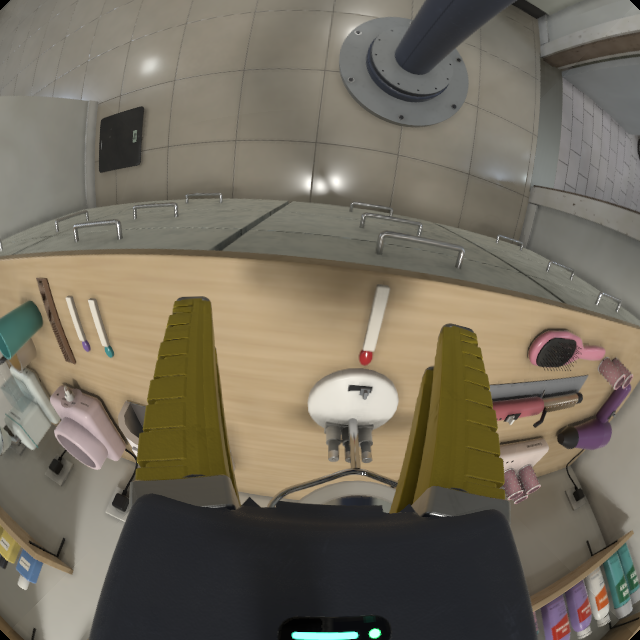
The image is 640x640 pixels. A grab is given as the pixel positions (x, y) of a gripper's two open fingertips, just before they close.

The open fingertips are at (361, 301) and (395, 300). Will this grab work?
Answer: Yes

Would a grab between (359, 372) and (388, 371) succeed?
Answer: No

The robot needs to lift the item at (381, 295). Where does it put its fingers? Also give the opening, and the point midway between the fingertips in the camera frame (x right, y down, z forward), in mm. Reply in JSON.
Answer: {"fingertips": [[350, 323], [392, 332]], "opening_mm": 49, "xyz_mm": [58, 9, 292]}

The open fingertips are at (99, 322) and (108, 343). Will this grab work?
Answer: No

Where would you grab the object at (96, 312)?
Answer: [[91, 325], [113, 329]]

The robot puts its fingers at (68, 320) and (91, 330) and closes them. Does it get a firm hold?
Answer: Yes

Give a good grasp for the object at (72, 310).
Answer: [[68, 315], [88, 327]]

